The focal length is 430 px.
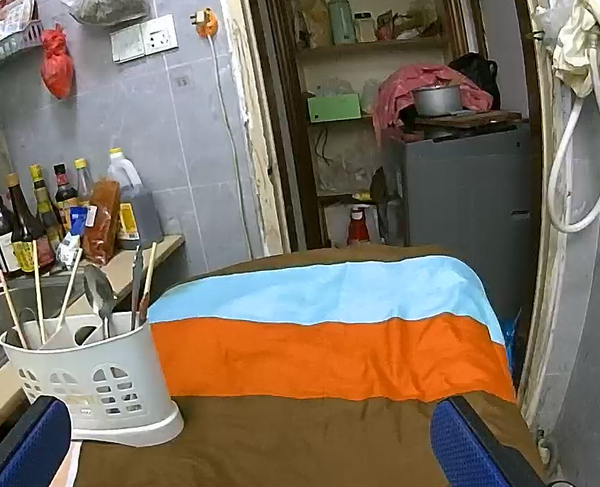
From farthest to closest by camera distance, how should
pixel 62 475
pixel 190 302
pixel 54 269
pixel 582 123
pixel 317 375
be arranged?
pixel 54 269 → pixel 582 123 → pixel 190 302 → pixel 317 375 → pixel 62 475

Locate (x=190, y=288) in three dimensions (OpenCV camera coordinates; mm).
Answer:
(-186, 76, 709)

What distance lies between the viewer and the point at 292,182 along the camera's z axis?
2205 millimetres

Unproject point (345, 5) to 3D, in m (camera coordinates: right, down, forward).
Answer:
(0.261, -1.217, 1.957)

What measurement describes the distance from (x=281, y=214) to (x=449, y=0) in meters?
1.56

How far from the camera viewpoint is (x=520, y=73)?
135.4cm

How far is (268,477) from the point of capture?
33.0cm

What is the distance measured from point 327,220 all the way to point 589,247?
5.065ft

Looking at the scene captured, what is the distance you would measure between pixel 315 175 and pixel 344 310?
1705 mm

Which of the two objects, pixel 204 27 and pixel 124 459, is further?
pixel 204 27

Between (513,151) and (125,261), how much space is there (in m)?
1.18

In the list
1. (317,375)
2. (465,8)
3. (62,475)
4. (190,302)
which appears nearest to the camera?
(62,475)

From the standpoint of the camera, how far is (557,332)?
1004mm

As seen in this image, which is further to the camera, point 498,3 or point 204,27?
point 498,3

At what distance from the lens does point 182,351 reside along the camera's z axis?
536mm

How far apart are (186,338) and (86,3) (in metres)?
0.79

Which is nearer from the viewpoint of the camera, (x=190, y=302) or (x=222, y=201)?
(x=190, y=302)

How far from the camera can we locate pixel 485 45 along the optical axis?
1704 millimetres

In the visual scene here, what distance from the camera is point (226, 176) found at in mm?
1004

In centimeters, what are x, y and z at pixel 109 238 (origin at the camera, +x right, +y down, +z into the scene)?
(-44.8, -1.7, 94.8)

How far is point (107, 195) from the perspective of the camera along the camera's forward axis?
0.94 metres

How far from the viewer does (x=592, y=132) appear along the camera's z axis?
2.620 ft

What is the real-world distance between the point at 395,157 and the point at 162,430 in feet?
4.11
